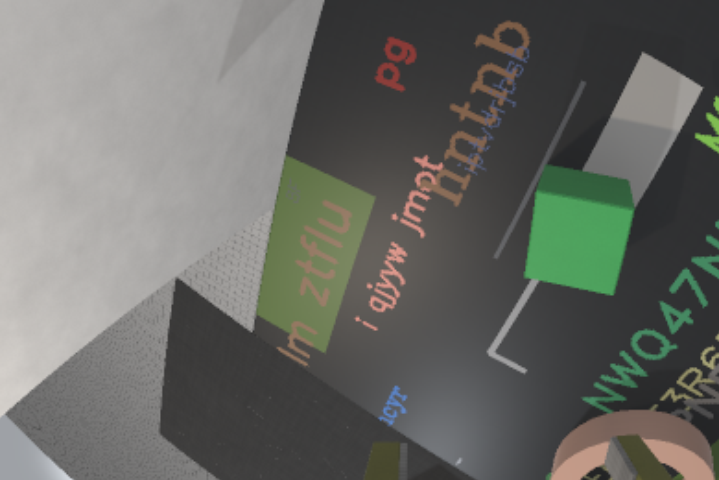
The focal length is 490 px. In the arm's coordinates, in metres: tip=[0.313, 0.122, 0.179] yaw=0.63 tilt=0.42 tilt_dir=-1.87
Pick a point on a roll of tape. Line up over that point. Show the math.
Roll of tape: pixel (590, 451)
Spot straight below the gripper: (556, 260)
Offset right in the image ≈ 0.043 m
Offset up in the image ≈ -0.104 m
Image right, in the arm's axes = (cos(yaw), sin(yaw)) = (cos(0.63), sin(0.63)) = (0.808, 0.589)
Image up, in the arm's axes = (-sin(yaw), cos(yaw)) = (-0.589, 0.808)
Move = offset right · image right + offset up · image up = 0.043 · (0.808, 0.589) + (-0.104) · (-0.589, 0.808) = (0.096, -0.059) m
Goal = tip + move = (0.313, 0.122) + (0.096, -0.059) = (0.409, 0.063) m
Length of the move = √(0.096² + (-0.059)²) = 0.113 m
Lined up before moving (within 0.02 m)? 0.113 ≥ 0.02, so no
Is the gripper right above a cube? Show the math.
Cube: pixel (579, 229)
Spot straight below the gripper: (556, 260)
Offset right in the image ≈ 0.008 m
Offset up in the image ≈ 0.036 m
Image right, in the arm's axes = (cos(yaw), sin(yaw)) = (cos(0.63), sin(0.63)) = (0.808, 0.589)
Image up, in the arm's axes = (-sin(yaw), cos(yaw)) = (-0.589, 0.808)
Move = offset right · image right + offset up · image up = 0.008 · (0.808, 0.589) + 0.036 · (-0.589, 0.808) = (-0.015, 0.034) m
Goal = tip + move = (0.313, 0.122) + (-0.015, 0.034) = (0.298, 0.156) m
Length of the move = √((-0.015)² + 0.034²) = 0.037 m
Lined up (within 0.02 m)? 0.037 ≥ 0.02, so no
